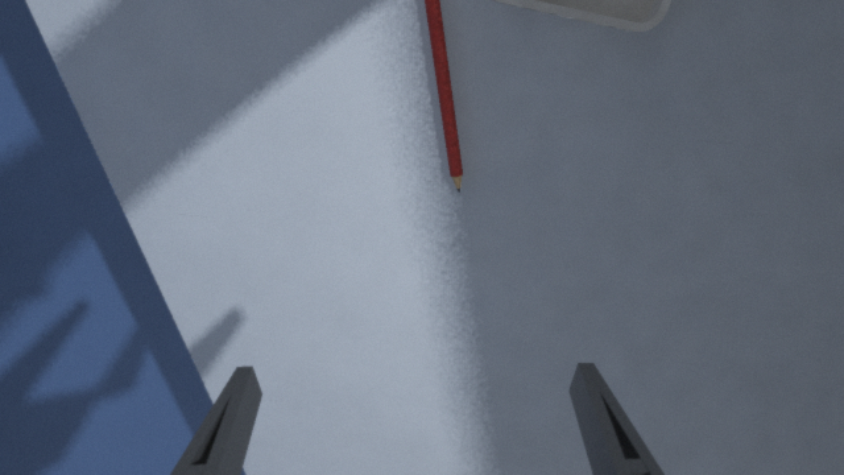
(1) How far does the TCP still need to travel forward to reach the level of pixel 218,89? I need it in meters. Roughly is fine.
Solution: about 0.23 meters
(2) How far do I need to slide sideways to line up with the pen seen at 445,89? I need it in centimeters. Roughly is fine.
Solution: right by 2 centimeters
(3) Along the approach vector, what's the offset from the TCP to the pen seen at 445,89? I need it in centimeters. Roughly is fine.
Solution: about 21 centimeters
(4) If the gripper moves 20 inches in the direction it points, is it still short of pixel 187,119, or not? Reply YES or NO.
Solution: NO
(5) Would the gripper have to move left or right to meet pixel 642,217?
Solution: right
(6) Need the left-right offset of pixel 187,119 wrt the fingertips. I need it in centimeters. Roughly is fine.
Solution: left by 15 centimeters
